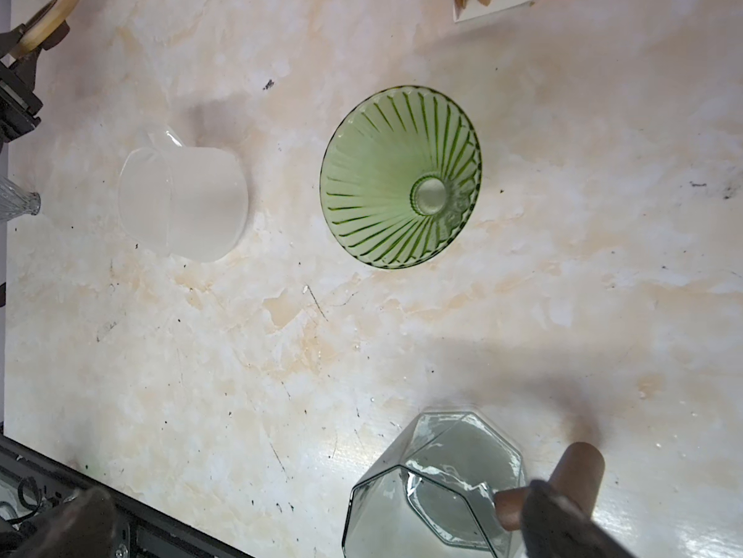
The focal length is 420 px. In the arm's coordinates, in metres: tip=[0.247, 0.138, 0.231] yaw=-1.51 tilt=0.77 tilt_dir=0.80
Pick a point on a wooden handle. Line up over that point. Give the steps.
Wooden handle: at (576, 477)
Where the gripper would land: (490, 370)
Offset right in the image ≈ 0.049 m
Offset up in the image ≈ -0.034 m
Image right, in the arm's axes = (cos(yaw), sin(yaw)) = (cos(-1.51), sin(-1.51)) = (0.061, -0.998)
Image up, in the arm's axes = (-sin(yaw), cos(yaw)) = (0.998, 0.061)
Move = offset right × image right + offset up × image up = 0.049 × (0.061, -0.998) + (-0.034) × (0.998, 0.061) = (-0.031, -0.051) m
Goal = tip + move = (0.247, 0.138) + (-0.031, -0.051) = (0.216, 0.087) m
Distance to move = √((-0.031)² + (-0.051)²) = 0.060 m
Lined up before the move (within 0.02 m)? 0.060 ≥ 0.02, so no
